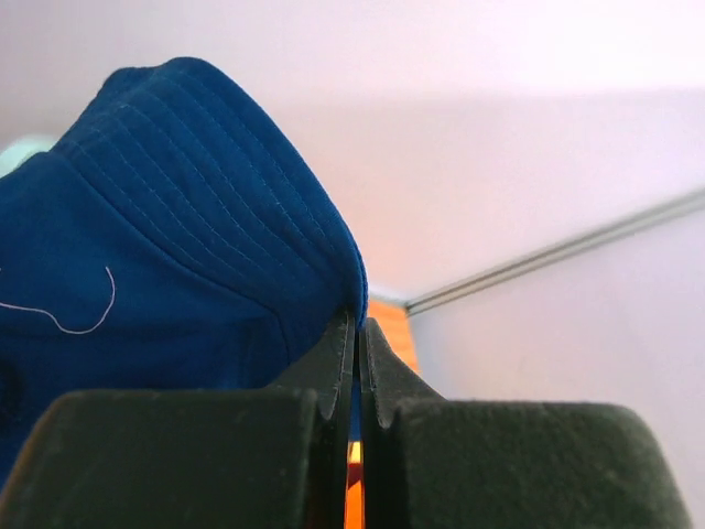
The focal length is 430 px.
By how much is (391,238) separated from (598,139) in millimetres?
331

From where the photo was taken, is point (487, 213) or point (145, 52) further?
point (487, 213)

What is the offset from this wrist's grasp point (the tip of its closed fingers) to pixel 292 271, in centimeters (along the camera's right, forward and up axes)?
(-2.5, 1.5, 1.7)

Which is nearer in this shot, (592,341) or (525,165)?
(525,165)

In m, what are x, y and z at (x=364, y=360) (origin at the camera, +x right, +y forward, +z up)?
(0.001, 0.101, -0.022)

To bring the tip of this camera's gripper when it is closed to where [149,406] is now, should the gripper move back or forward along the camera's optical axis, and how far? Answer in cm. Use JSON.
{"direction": "back", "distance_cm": 11.6}

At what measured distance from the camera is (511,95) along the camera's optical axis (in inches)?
18.21

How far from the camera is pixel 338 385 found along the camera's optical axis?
0.085 metres

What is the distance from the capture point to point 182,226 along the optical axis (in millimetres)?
169

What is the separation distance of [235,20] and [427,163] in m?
0.290

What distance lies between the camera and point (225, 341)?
17.4 centimetres

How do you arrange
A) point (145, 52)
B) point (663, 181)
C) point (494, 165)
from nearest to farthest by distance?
point (145, 52) → point (494, 165) → point (663, 181)

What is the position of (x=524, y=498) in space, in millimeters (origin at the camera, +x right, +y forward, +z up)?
(12, 30, -16)

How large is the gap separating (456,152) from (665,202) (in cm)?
48.5

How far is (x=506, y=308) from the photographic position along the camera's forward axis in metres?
0.919

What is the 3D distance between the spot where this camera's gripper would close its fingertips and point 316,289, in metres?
0.022

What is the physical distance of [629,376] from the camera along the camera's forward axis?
75.9cm

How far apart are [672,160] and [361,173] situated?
0.489 m

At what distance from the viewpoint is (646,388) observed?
741 mm

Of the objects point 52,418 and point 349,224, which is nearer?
point 52,418

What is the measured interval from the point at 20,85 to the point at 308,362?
0.410 m

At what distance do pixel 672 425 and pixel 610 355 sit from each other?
0.141m

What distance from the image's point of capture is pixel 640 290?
0.777 m

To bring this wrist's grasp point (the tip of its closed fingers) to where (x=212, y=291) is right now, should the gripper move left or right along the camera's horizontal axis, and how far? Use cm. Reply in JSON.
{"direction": "left", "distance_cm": 5.8}

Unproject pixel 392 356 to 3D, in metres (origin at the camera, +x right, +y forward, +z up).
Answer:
(0.008, 0.103, -0.021)

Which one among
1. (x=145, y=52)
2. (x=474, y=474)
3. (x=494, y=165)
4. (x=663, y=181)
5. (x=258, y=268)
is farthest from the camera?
(x=663, y=181)

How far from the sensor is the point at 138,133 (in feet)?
0.538
